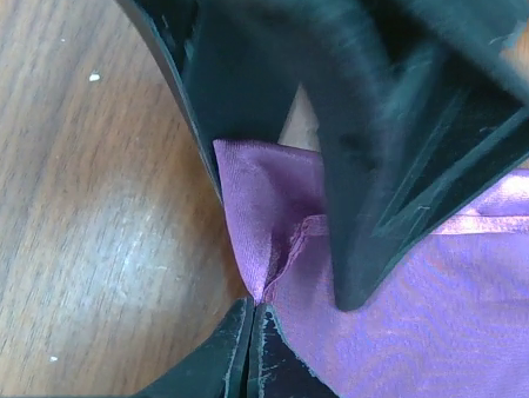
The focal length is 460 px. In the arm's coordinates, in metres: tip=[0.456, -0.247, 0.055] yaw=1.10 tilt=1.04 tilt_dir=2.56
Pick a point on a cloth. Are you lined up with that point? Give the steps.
Cloth: pixel (514, 313)
Spot straight below the gripper: (241, 316)
Error right in the picture: about 0.125 m
Error up in the picture: about 0.001 m
Picture right, in the arm's axes = (cos(yaw), sin(yaw)) = (cos(1.10), sin(1.10)) = (0.454, 0.891)
Picture up, in the arm's axes = (-sin(yaw), cos(yaw)) = (-0.891, 0.454)
Move = error right * picture right + error up * picture up = 0.125 * (0.454, 0.891) + 0.001 * (-0.891, 0.454) = (0.056, 0.112) m
Target = tip + move = (0.456, -0.247) + (0.056, 0.112) = (0.512, -0.135) m
Length of the move = sqrt(0.056^2 + 0.112^2) = 0.125 m
Lined up (within 0.02 m)? 0.125 >= 0.02, so no
